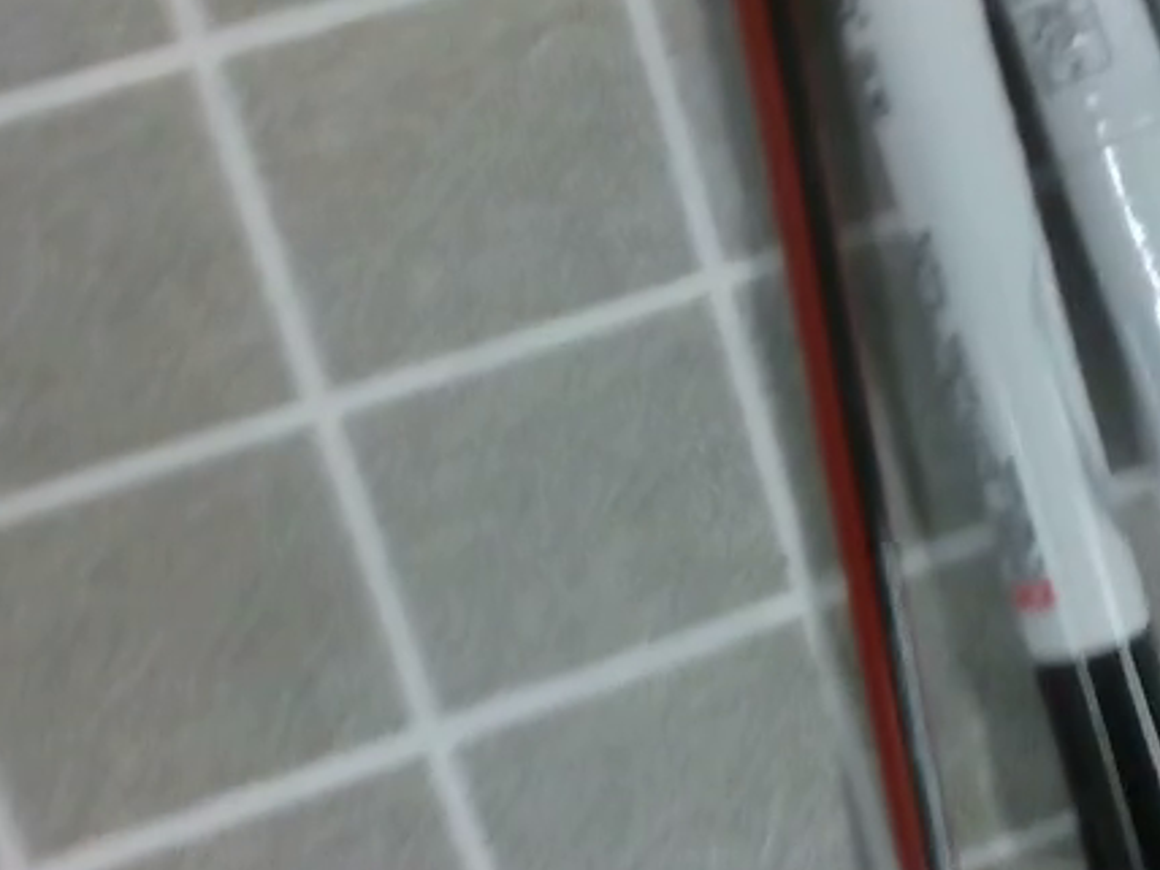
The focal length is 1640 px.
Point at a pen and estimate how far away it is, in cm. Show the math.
Pixel: (917, 33)
Edge pixels: (973, 441), (1088, 410)
Size in the image = sqrt((1088 - 973)^2 + (441 - 410)^2) = 119 px
Real size ≈ 1.4 cm
Depth = focal length * real size / size in the image = 1640 * 1.4 / 119 = 19.3 cm
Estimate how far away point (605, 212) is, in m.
0.19
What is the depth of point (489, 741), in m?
0.19
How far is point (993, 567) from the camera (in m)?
0.20
